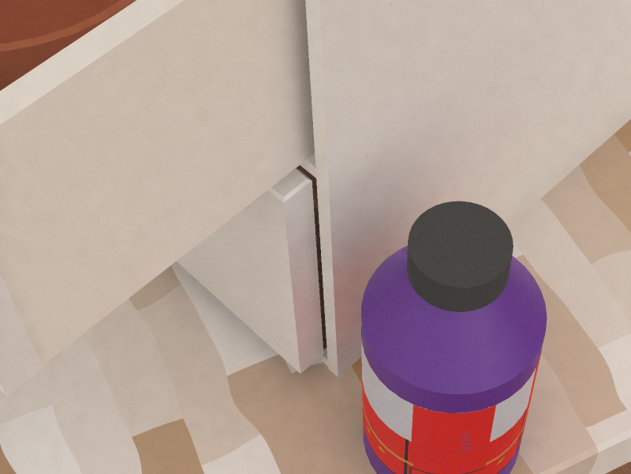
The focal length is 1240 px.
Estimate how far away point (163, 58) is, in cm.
29.4
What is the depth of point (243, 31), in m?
0.31
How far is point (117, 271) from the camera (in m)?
0.34
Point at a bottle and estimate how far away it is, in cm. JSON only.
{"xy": [449, 347], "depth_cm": 36.2}
